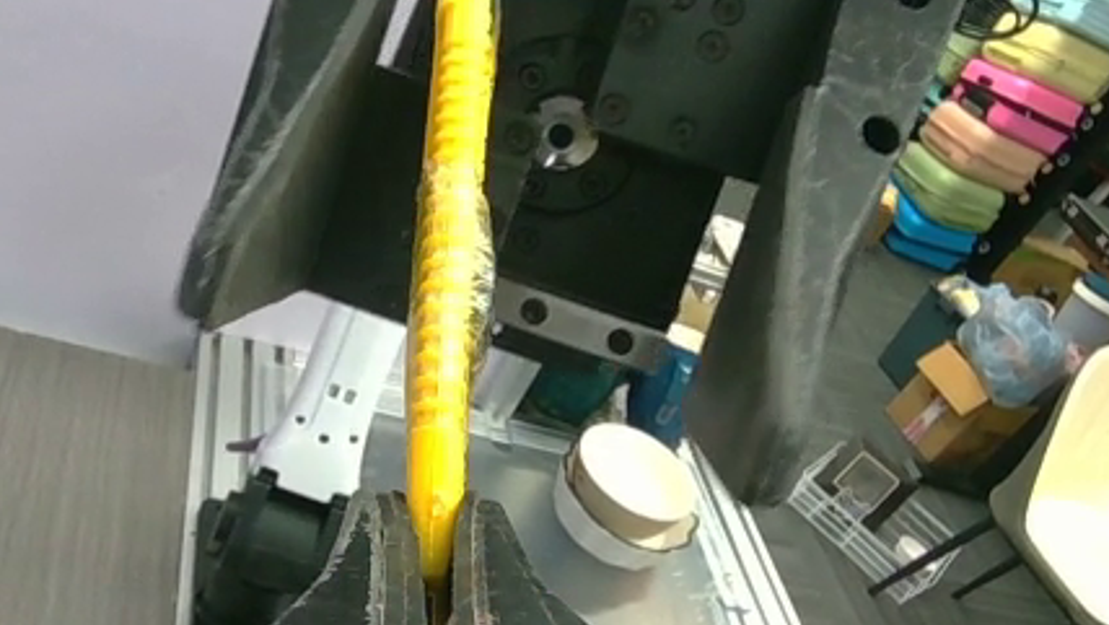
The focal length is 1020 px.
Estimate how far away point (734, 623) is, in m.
0.940
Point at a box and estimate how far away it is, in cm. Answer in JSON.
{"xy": [947, 416], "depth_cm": 301.0}
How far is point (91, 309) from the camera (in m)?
0.884
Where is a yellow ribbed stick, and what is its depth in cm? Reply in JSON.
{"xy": [449, 245], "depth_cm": 15.6}
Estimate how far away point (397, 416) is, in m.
0.957
